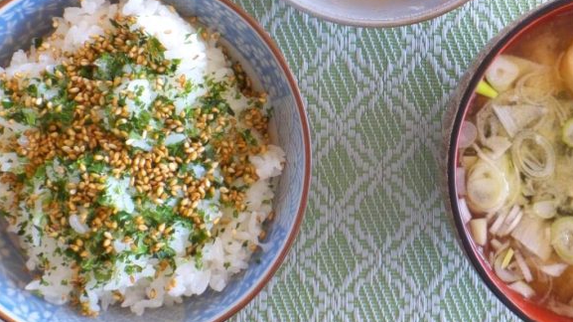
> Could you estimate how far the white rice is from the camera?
Approximately 0.381 metres.
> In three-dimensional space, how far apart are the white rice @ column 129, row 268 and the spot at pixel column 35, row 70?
Approximately 0.071 metres.
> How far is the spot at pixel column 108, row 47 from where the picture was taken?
Approximately 0.381 metres.
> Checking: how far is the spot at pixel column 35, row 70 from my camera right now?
Approximately 0.385 metres.
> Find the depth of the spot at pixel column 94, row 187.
Approximately 0.373 metres.
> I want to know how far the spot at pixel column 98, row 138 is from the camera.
Approximately 0.378 metres.
